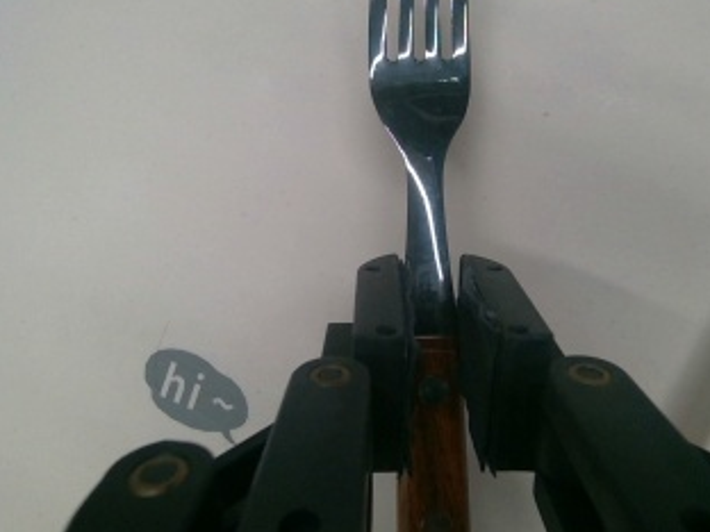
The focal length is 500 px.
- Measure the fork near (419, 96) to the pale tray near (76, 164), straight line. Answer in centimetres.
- A straight line from the fork near (419, 96) to the pale tray near (76, 164) would be 11.1 cm long.
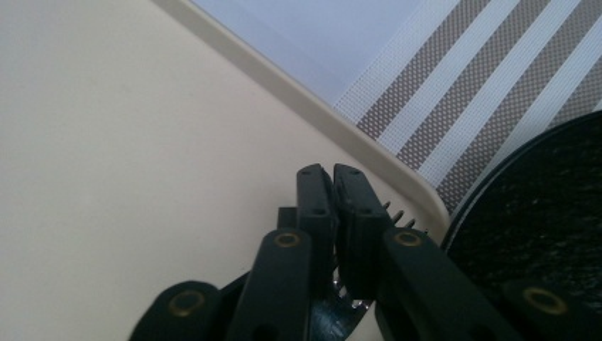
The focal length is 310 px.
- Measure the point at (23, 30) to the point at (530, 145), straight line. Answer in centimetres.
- A straight line from the point at (23, 30) to the point at (530, 145) would be 24.1 cm long.
